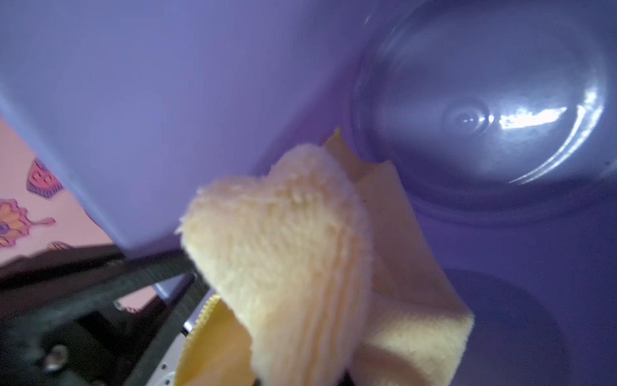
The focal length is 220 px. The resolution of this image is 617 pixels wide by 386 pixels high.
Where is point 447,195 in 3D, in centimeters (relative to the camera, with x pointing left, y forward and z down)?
(-12.1, 19.6, 0.2)

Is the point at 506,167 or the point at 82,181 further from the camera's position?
the point at 506,167

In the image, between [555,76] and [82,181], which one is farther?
[555,76]

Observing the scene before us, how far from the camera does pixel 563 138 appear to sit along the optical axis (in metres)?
0.153

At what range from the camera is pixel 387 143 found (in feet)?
0.679

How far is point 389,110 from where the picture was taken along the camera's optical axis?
0.197m

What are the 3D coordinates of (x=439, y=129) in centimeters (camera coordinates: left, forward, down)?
(-10.8, 18.5, -4.9)

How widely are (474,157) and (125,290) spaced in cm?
23.7

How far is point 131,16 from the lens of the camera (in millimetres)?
61

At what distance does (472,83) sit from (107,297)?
0.797 ft

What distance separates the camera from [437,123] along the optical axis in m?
0.184

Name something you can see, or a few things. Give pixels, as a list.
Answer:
- bunched cloth [286, 255]

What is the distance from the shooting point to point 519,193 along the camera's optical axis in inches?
6.86

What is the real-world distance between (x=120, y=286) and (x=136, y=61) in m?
0.080

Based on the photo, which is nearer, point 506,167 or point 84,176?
point 84,176

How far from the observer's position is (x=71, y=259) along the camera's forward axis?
3.43 inches

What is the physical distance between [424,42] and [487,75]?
49 millimetres

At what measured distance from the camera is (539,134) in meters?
0.158
